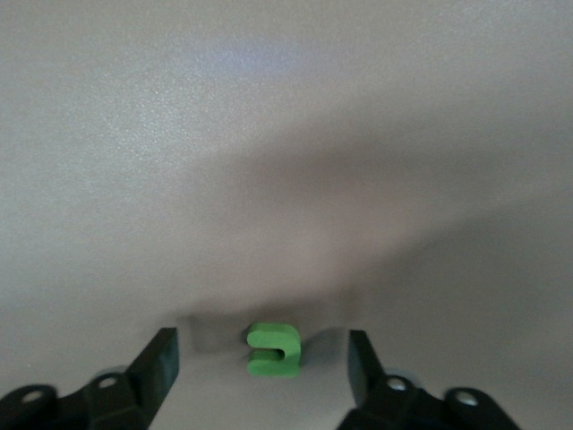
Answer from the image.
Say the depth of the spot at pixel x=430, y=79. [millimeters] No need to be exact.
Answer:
The spot at pixel x=430, y=79 appears at a camera distance of 136 millimetres.
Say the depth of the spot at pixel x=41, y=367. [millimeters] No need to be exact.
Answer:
The spot at pixel x=41, y=367 appears at a camera distance of 168 millimetres.
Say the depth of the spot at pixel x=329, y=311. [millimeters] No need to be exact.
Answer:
The spot at pixel x=329, y=311 appears at a camera distance of 158 millimetres.
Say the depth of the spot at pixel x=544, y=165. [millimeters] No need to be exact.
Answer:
The spot at pixel x=544, y=165 appears at a camera distance of 142 millimetres.
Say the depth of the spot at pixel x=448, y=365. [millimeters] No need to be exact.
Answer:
The spot at pixel x=448, y=365 appears at a camera distance of 163 millimetres.
